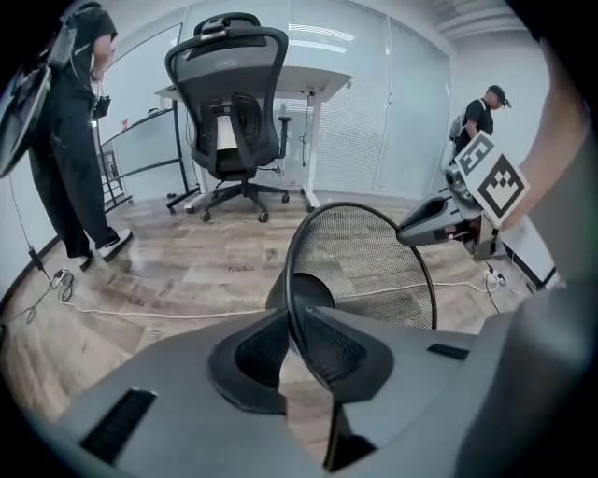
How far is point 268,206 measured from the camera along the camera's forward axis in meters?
1.058

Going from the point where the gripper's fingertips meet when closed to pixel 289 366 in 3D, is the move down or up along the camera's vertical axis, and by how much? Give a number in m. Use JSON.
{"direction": "down", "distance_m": 0.244}

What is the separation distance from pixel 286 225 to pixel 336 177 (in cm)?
97.7

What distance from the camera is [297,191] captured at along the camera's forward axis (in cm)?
143.2

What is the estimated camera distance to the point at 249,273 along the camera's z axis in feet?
1.646

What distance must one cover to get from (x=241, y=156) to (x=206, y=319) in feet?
2.286

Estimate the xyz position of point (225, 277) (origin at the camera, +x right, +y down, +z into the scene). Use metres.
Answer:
(-0.255, 0.143, 0.474)

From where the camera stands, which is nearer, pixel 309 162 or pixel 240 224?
pixel 240 224

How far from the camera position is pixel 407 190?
59.75 inches

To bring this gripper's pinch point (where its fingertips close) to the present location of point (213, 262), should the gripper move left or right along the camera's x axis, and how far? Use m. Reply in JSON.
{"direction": "left", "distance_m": 0.349}

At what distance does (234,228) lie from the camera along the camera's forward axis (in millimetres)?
769

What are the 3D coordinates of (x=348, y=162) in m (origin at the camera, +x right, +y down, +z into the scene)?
(0.562, -0.803, 1.340)

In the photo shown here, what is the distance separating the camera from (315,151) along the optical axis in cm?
95.9

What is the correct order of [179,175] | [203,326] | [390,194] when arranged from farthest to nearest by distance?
1. [390,194]
2. [179,175]
3. [203,326]

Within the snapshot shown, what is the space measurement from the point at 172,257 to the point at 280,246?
0.525 metres

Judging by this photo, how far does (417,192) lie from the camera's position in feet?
5.022

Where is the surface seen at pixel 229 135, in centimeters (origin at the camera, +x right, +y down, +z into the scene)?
(-30.9, -48.0, 53.6)

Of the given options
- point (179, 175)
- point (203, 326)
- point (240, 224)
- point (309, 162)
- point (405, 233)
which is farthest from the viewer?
point (179, 175)

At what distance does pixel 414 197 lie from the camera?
157.3 cm

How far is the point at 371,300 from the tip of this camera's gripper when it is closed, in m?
0.421

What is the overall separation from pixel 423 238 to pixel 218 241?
75.7 centimetres

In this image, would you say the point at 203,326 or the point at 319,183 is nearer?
the point at 203,326

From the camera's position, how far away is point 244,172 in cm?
72.2

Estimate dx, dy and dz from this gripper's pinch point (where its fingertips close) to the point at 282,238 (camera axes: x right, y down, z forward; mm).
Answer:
(-74, -53, 590)

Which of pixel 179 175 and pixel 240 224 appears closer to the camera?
pixel 240 224

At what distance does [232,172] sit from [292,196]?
660mm

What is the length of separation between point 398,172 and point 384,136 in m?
0.464
